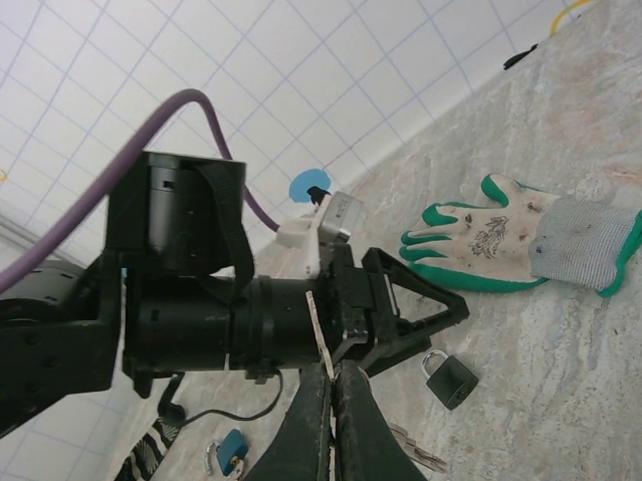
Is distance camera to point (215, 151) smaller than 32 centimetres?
Nope.
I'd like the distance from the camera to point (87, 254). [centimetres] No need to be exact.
91 centimetres.
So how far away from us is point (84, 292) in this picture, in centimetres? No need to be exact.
20 centimetres.
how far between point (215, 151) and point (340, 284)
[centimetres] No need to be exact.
56 centimetres.
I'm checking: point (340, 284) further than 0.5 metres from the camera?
Nope.
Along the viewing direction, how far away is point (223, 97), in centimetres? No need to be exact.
65 centimetres.
